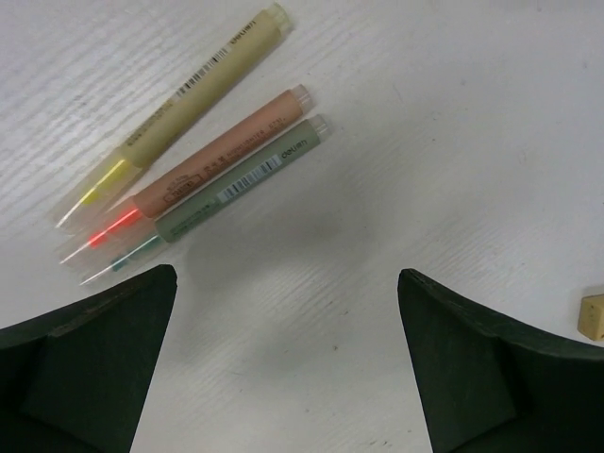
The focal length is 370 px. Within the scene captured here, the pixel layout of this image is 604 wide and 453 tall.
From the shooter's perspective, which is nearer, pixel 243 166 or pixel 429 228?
pixel 243 166

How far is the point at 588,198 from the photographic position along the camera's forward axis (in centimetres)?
18.5

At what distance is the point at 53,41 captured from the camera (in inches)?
5.13

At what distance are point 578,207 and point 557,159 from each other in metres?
0.030

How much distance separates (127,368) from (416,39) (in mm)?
162

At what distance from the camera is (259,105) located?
0.484 feet

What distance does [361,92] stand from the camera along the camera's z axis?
0.153 m

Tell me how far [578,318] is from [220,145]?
0.707ft

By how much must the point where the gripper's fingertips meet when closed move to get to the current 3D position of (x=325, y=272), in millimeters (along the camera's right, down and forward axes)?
(18, 2, 24)

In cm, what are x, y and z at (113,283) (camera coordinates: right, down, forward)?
(-8.0, 2.2, 15.8)

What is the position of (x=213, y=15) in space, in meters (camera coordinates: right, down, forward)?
(-0.031, -0.081, 0.136)

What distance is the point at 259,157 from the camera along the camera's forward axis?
0.146m

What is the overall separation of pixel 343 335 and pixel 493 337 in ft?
0.365

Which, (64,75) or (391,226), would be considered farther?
(391,226)

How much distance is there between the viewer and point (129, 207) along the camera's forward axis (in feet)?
0.477

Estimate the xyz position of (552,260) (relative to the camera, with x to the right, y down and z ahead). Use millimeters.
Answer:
(134, 15, 192)

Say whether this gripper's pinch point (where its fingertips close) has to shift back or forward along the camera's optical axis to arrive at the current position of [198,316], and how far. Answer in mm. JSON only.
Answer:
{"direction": "forward", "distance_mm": 20}

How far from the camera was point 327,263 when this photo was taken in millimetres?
172

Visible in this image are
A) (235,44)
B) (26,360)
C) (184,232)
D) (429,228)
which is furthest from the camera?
(429,228)

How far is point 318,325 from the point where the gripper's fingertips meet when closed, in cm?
4.5

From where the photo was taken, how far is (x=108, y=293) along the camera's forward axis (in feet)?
0.364

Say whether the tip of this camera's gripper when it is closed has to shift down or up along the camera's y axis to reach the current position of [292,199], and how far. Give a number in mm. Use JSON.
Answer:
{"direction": "up", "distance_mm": 31}

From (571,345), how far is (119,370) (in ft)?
0.369

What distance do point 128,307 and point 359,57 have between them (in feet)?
0.414

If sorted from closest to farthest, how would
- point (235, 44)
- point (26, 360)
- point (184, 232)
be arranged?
point (26, 360), point (235, 44), point (184, 232)

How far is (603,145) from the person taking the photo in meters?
0.178

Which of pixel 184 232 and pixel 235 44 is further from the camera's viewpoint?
pixel 184 232
